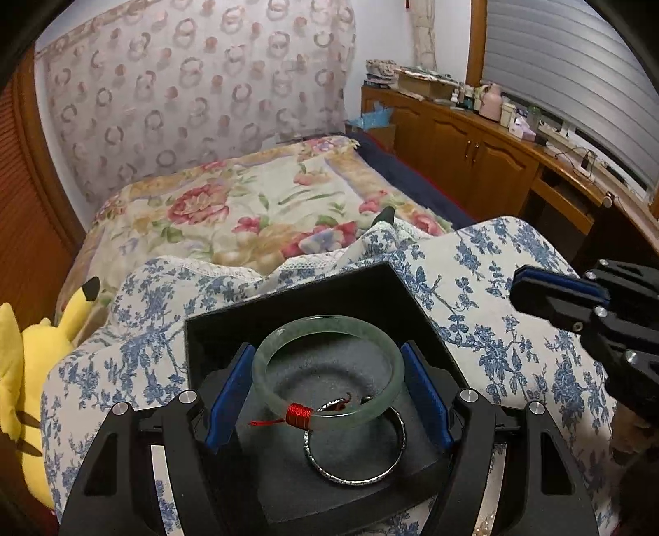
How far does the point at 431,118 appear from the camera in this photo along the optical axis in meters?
1.225

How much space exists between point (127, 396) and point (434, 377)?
8.62 inches

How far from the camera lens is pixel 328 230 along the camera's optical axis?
0.658 metres

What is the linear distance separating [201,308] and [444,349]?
18.32 inches

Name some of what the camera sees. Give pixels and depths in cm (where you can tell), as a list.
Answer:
- pale green jade bangle (264,359)
- silver bangle (359,473)
- yellow plush toy (24,362)
- black jewelry box (371,284): 15.7 cm
- blue-flowered white cloth (494,296): 20.6 cm

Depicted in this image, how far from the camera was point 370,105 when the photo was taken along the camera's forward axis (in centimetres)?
166.0

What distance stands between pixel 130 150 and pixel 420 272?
199.5 centimetres

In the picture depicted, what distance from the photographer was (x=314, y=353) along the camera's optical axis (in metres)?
0.173

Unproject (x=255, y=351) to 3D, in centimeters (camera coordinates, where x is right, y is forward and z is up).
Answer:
(-3.5, 11.4, -3.4)

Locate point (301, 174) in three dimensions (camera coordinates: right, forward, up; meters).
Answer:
(-0.109, 0.935, 0.417)

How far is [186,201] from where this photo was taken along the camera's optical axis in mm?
845

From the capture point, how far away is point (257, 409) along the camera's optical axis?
146mm

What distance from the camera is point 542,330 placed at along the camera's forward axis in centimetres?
17.8

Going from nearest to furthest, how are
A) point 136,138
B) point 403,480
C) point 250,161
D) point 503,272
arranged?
point 403,480
point 503,272
point 250,161
point 136,138

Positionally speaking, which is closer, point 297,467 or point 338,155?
point 297,467

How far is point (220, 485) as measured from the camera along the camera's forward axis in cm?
8.0

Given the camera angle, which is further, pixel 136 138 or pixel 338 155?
pixel 136 138

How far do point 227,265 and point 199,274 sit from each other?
0.076 m
